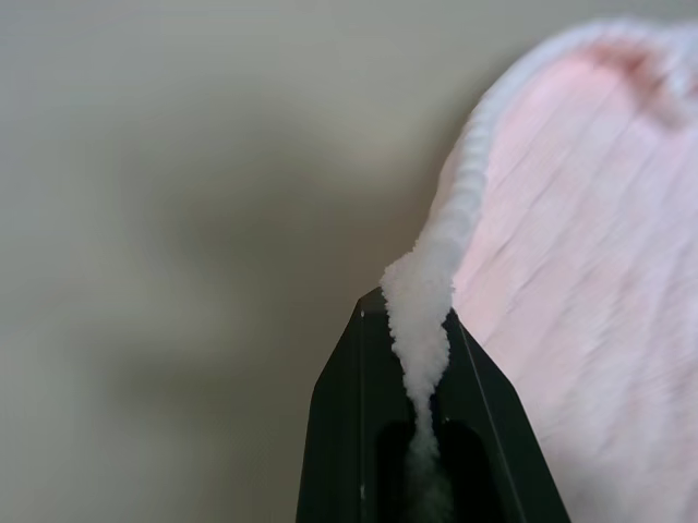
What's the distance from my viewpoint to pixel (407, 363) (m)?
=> 0.064 m
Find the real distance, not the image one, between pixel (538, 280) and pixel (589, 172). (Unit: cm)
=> 4.9 cm
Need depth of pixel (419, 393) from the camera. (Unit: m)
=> 0.062 m
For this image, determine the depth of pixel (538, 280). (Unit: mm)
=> 111 mm
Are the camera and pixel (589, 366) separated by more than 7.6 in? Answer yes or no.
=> no
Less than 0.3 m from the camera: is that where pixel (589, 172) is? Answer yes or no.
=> yes
